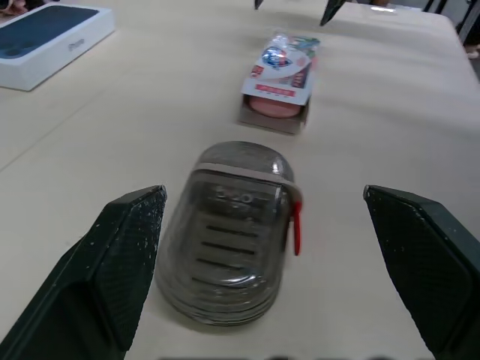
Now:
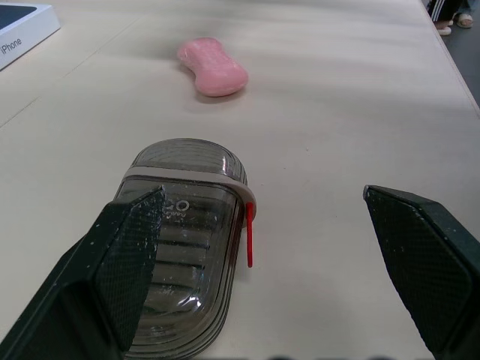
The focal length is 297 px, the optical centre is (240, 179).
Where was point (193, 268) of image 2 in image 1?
[252, 253]
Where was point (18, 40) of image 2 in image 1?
[81, 40]
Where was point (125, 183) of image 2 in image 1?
[194, 176]
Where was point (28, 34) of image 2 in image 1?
[89, 35]
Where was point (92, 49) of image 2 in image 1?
[144, 52]
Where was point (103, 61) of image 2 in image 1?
[155, 64]
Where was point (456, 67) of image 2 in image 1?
out of view
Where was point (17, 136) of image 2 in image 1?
[84, 127]
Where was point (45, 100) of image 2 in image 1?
[106, 97]
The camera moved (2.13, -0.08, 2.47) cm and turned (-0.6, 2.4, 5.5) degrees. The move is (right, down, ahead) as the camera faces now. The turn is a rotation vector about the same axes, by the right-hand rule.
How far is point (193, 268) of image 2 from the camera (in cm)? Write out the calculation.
In image 1: (252, 253)
Lens distortion: small
Without the rotation = (252, 253) rotated by (0.6, -2.4, -5.5) degrees = (246, 249)
Shift in x = 246 - 193 = 53 px
Pixels from centre = 246 - 240 = 6 px
Depth = (focal length × move right - pixels from centre × move ahead) / shift = (297 × 2.13 - 6 × 2.47) / 53 = (632.61 - 14.82) / 53 = 617.79 / 53 = 11.7 cm
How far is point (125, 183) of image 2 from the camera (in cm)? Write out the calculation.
In image 1: (194, 176)
Lens distortion: small
Without the rotation = (194, 176) rotated by (0.6, -2.4, -5.5) degrees = (181, 178)
Shift in x = 181 - 125 = 56 px
Pixels from centre = 181 - 240 = -59 px
Depth = (focal length × move right - pixels from centre × move ahead) / shift = (297 × 2.13 - (-59) × 2.47) / 56 = (632.61 - (-145.73)) / 56 = 778.34 / 56 = 13.9 cm
